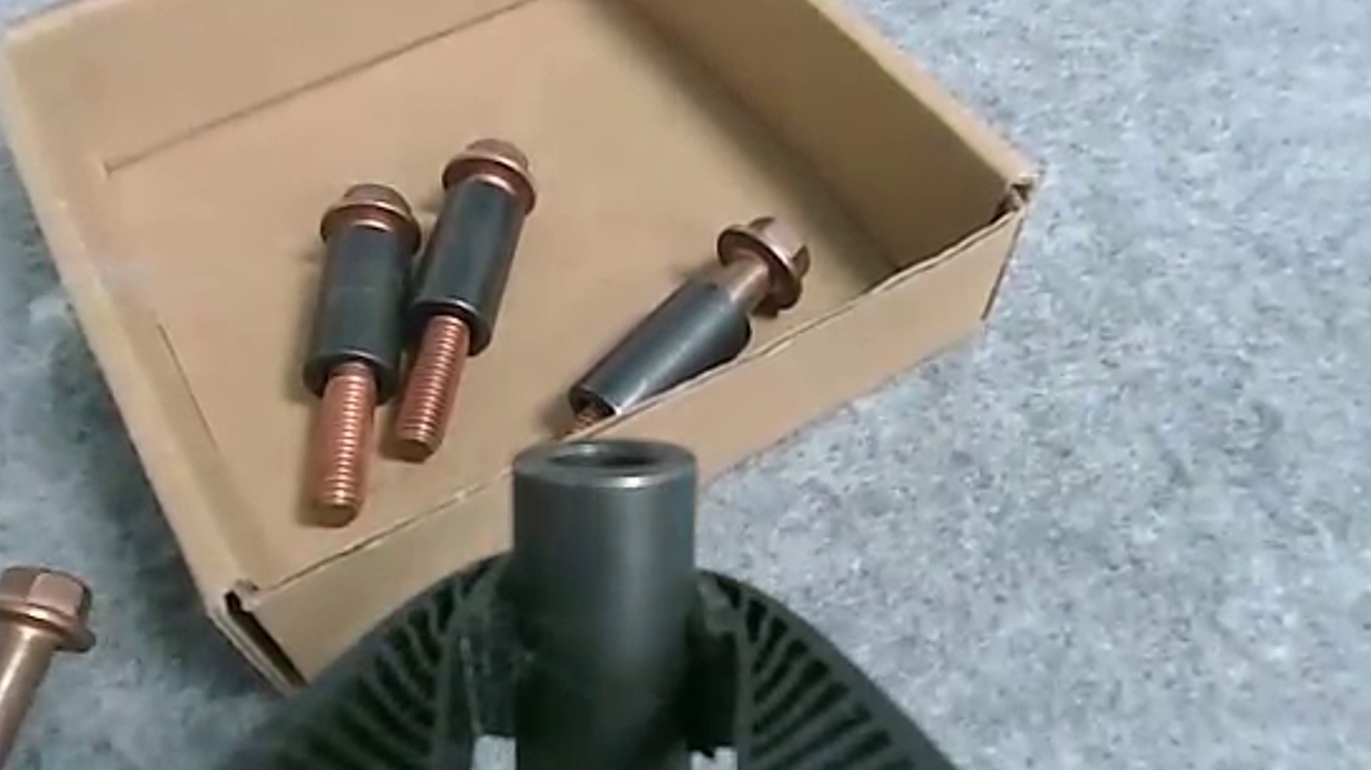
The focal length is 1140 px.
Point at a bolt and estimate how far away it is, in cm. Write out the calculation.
Position in the image: (465, 271)
Edges: (417, 289), (495, 309)
Span in pixels = √((495 - 417)² + (309 - 289)²) = 81 px
True span ≈ 1.5 cm
Distance = focal length · true span / span in pixels = 1140 · 1.5 / 81 = 21.1 cm
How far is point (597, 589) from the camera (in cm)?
11.1
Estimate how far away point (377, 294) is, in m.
0.220
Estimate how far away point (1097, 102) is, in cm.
27.2
